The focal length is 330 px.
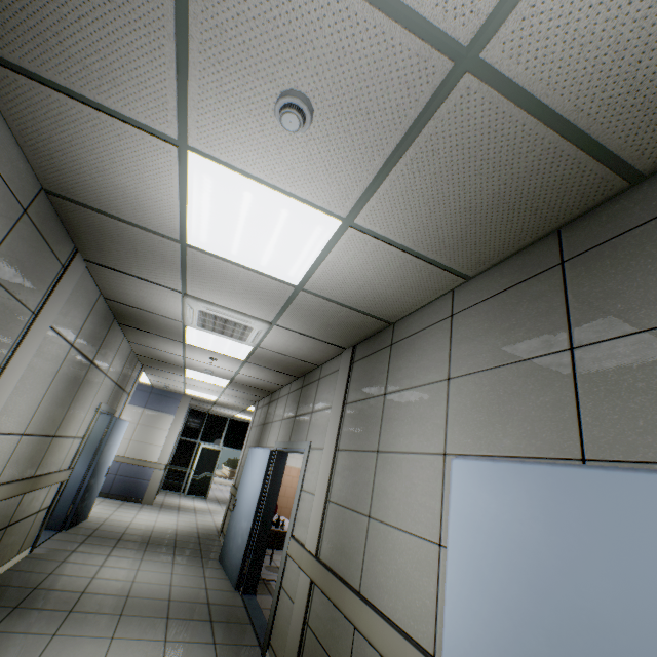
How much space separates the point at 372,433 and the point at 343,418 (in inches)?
28.0

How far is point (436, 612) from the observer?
172 cm

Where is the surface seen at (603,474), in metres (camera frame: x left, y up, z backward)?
(-0.93, -0.49, -1.11)

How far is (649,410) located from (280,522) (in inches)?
254

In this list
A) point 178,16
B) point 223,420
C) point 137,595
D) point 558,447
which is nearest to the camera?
point 178,16

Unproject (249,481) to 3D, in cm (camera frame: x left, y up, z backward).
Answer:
(145, -284, -608)

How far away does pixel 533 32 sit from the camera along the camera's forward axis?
1082 millimetres

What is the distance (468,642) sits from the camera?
4.25ft

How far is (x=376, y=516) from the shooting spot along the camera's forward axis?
8.10 ft

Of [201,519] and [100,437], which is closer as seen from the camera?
[100,437]

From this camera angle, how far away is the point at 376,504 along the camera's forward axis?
252cm

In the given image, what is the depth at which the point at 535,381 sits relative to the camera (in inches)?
64.4

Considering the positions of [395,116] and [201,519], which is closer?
[395,116]

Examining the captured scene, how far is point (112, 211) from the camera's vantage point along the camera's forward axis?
8.03 feet

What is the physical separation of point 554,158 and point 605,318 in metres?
0.73

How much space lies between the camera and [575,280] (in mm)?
1614

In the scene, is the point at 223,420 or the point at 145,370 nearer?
the point at 145,370

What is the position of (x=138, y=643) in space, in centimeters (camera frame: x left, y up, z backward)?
(187, -309, -323)

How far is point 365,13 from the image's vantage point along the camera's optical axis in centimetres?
112

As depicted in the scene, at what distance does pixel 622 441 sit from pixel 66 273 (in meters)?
4.07

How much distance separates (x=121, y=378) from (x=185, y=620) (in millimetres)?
4261

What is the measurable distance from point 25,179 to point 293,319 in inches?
91.7

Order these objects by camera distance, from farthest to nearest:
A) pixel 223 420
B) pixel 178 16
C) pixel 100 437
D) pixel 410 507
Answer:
pixel 223 420 → pixel 100 437 → pixel 410 507 → pixel 178 16
